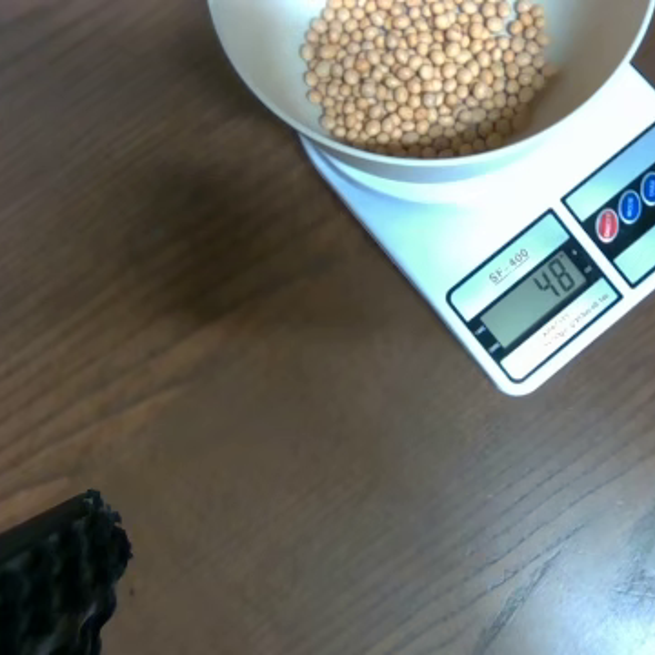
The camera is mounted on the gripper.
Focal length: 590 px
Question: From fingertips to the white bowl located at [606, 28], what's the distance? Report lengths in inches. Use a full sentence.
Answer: From the end effector fingertips to the white bowl it is 8.8 in.

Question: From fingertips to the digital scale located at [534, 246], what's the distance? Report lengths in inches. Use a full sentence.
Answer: From the end effector fingertips to the digital scale it is 8.4 in.

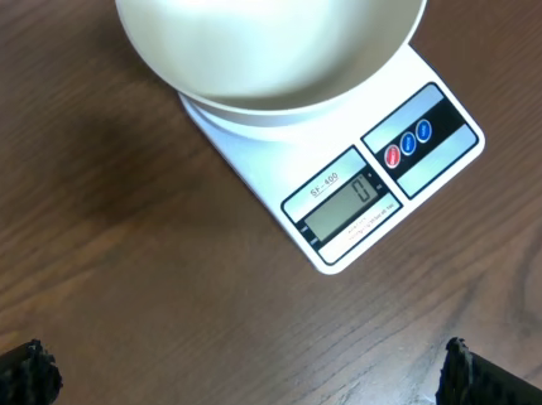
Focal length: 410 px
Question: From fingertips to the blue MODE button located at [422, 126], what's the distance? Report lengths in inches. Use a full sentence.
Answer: From the end effector fingertips to the blue MODE button located at [422, 126] it is 9.9 in.

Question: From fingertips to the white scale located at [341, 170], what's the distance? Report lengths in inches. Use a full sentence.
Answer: From the end effector fingertips to the white scale it is 8.4 in.

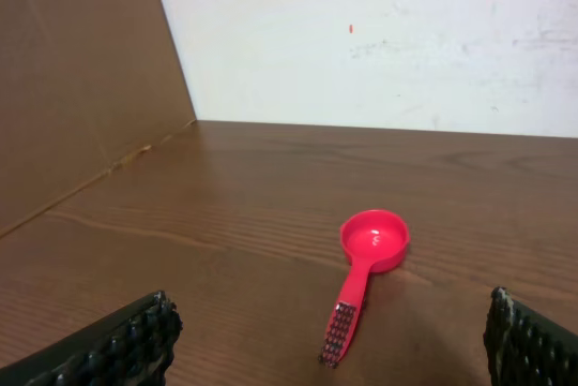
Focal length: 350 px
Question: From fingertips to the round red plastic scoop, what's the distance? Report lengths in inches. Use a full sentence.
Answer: From the end effector fingertips to the round red plastic scoop it is 10.3 in.

